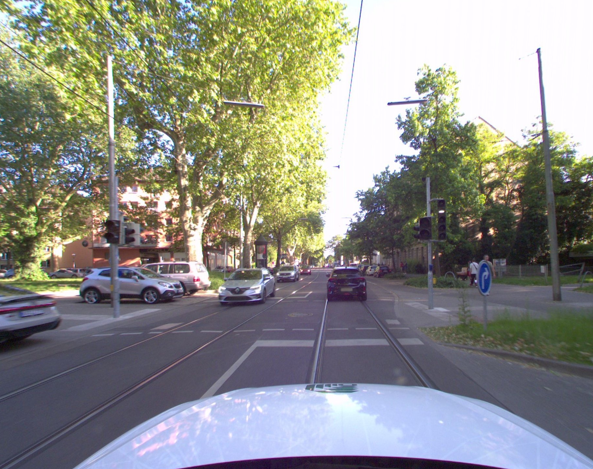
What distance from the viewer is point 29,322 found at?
6.63m

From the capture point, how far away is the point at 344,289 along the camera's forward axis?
1242cm

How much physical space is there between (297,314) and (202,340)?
138 inches

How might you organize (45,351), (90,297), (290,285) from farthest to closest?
(290,285), (90,297), (45,351)

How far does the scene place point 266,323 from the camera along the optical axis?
8.22 meters

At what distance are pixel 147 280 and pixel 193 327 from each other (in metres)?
7.44

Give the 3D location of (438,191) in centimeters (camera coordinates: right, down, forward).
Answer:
(992, -295, 2133)

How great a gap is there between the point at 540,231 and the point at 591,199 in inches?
266

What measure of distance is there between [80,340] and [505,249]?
114 feet

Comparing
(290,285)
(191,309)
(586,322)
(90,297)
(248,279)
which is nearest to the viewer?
(586,322)

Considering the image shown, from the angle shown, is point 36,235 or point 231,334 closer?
point 231,334

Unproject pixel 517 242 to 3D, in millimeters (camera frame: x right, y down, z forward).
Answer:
(22791, 773, 30344)

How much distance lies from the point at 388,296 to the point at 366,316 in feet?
18.9

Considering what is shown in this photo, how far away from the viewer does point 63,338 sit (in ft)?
25.0

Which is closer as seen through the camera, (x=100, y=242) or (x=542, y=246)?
(x=542, y=246)

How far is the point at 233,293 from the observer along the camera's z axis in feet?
41.7

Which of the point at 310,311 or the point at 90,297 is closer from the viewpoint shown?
the point at 310,311

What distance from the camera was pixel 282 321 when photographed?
8545 mm

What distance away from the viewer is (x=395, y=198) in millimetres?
21265

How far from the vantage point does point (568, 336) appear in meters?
4.60

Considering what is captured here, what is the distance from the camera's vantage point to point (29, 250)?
111 ft

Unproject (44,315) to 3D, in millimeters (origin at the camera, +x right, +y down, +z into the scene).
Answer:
(-5186, 1693, 7016)

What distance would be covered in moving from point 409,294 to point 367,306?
4.89 m
